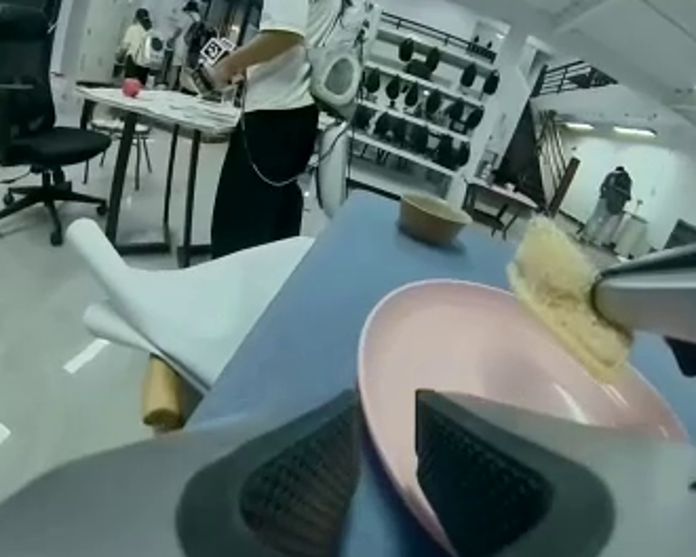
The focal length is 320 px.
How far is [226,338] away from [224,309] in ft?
0.158

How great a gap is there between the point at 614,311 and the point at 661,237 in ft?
18.086

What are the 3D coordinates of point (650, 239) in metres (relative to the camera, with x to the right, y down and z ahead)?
(4.530, -0.438, 3.546)

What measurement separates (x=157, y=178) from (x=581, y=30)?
15.098ft

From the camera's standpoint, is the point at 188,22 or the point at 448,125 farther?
the point at 188,22

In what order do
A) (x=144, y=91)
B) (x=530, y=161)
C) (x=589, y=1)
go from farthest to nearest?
(x=530, y=161) → (x=589, y=1) → (x=144, y=91)

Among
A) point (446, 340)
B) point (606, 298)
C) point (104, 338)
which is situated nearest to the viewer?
point (606, 298)

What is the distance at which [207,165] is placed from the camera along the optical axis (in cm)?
277.9

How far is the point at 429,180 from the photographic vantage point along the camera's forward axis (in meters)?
3.821

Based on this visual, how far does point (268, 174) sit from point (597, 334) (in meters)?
1.044

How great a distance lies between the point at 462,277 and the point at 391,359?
22.0cm

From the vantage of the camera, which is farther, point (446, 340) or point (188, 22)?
point (188, 22)

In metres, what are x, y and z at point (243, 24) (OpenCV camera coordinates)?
(-2.288, -5.089, 5.174)

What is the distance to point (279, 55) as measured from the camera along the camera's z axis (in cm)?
81.4

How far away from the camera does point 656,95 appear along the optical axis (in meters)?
2.474

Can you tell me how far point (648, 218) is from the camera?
11.747 feet

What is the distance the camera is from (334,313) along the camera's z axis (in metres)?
0.247

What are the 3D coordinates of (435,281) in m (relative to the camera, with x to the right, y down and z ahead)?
(0.070, 0.003, 0.248)

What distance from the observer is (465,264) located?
414 mm

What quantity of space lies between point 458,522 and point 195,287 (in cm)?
35.2

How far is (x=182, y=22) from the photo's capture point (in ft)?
12.151

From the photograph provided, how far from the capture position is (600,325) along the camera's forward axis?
0.495 feet

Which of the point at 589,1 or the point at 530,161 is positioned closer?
the point at 589,1
